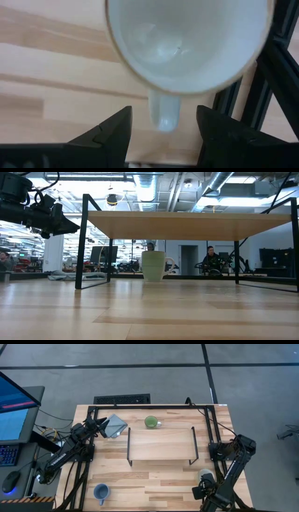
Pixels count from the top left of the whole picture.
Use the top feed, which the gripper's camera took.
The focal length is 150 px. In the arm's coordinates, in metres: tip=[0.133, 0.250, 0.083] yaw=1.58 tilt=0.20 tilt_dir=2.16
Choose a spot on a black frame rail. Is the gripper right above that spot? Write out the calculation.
Black frame rail: pixel (275, 80)
Spot straight below the gripper: (145, 79)
Gap right in the image ≈ 0.113 m
Gap up in the image ≈ 0.014 m
Image right, in the arm's axes = (cos(yaw), sin(yaw)) = (cos(1.58), sin(1.58)) = (-0.009, 1.000)
Image up, in the arm's axes = (-sin(yaw), cos(yaw)) = (-1.000, -0.009)
Move = gap right × image right + gap up × image up = 0.113 × (-0.009, 1.000) + 0.014 × (-1.000, -0.009) = (-0.015, 0.113) m
Goal = tip + move = (0.133, 0.250) + (-0.015, 0.113) = (0.118, 0.363) m
Distance to move = √((-0.015)² + 0.113²) = 0.114 m
Lined up (within 0.02 m)? 0.114 ≥ 0.02, so no
